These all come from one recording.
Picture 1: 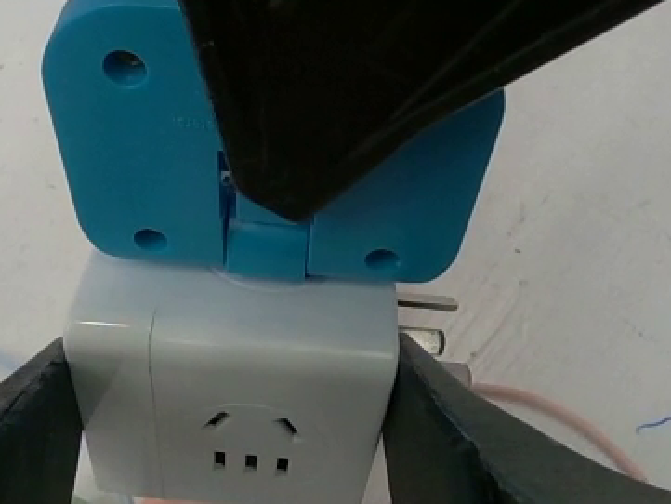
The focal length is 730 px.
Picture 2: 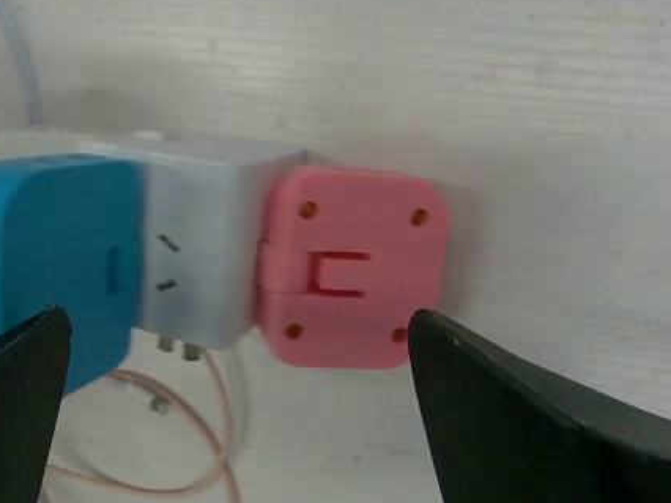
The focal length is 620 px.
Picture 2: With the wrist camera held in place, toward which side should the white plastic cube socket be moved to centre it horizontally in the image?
Right

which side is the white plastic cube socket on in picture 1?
Left

